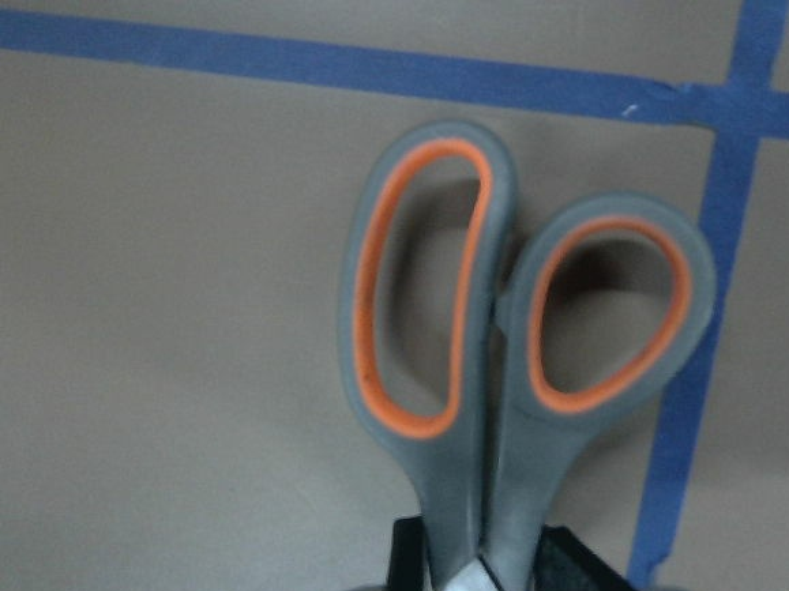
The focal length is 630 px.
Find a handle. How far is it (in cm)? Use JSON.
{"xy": [438, 448], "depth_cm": 14.8}
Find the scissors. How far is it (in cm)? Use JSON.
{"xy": [483, 534], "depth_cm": 15.3}
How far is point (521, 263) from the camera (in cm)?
14.4
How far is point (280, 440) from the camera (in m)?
0.168
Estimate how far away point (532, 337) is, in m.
0.142
